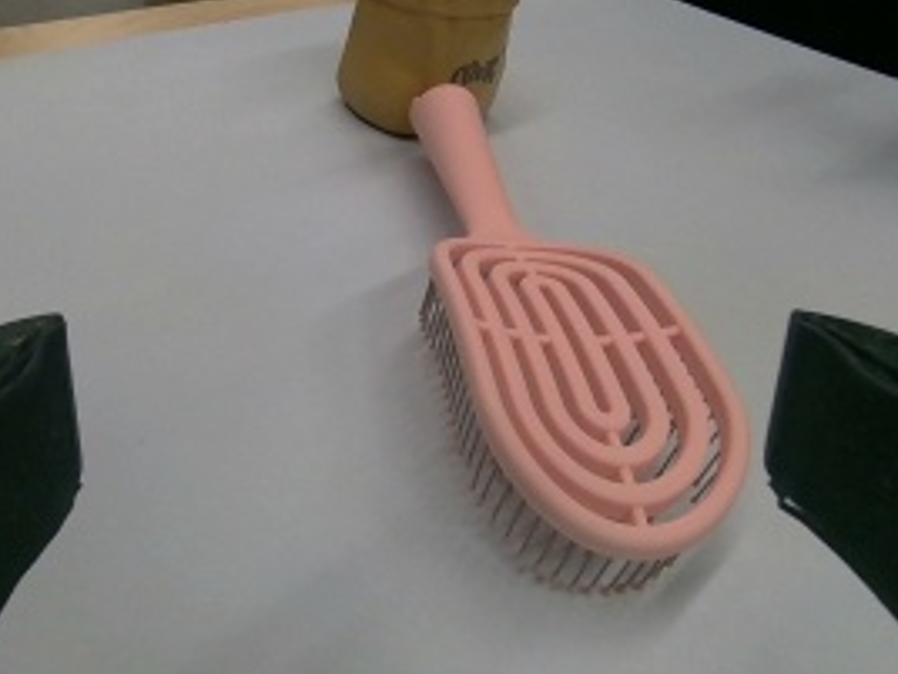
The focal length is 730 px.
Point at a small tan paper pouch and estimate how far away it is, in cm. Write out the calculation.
Position in the image: (430, 31)
Edges: (353, 19), (503, 53)
Span in the image = √((503 − 353)² + (53 − 19)²) = 154 px
Actual span ≈ 7.4 cm
Distance from the camera = focal length × actual span ÷ span in the image = 730 × 7.4 ÷ 154 = 35.1 cm
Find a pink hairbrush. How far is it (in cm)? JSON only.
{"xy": [574, 380], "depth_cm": 19.1}
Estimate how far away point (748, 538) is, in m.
0.197
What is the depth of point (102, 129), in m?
0.334
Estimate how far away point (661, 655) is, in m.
0.168
